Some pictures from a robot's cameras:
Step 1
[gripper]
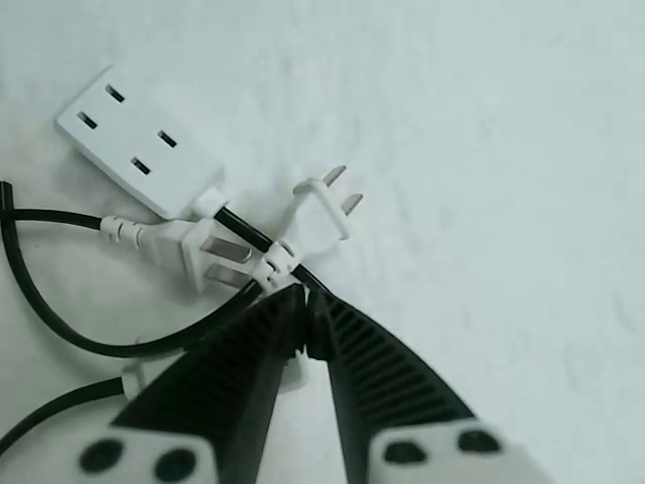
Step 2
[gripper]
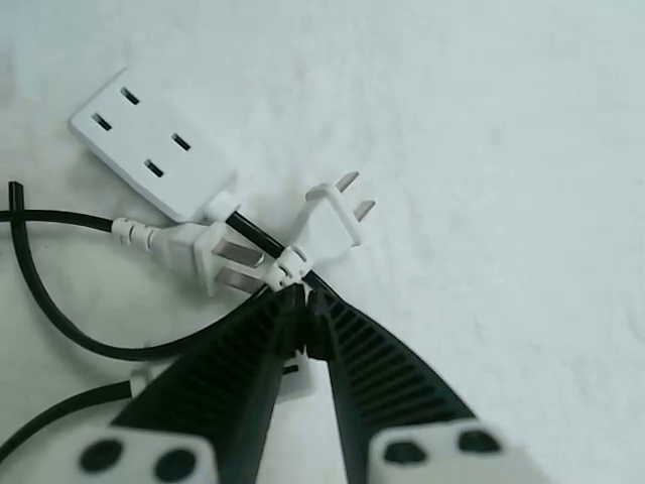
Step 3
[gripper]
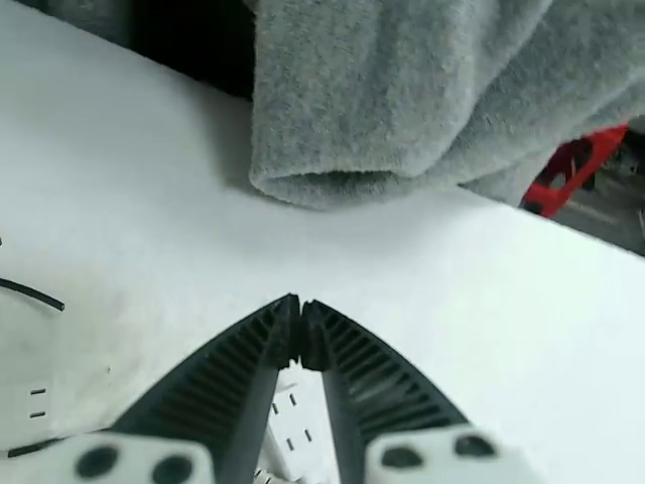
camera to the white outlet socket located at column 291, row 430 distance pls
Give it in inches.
10.2 inches
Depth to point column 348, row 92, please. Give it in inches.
10.2 inches
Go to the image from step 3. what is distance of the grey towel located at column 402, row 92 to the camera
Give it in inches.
9.6 inches
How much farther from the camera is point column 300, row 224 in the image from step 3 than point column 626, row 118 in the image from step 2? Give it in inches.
7.0 inches
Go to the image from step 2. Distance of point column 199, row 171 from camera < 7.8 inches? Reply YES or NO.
YES
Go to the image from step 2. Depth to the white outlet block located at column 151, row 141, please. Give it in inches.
5.5 inches
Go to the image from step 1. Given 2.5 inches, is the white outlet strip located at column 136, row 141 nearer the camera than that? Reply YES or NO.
NO
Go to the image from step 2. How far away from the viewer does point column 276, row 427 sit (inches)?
5.8 inches
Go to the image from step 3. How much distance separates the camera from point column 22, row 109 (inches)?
13.4 inches
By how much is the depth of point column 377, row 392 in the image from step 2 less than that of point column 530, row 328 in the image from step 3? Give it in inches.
11.0 inches
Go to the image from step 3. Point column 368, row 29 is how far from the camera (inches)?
9.4 inches
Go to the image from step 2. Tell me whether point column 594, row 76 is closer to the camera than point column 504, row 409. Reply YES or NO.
NO
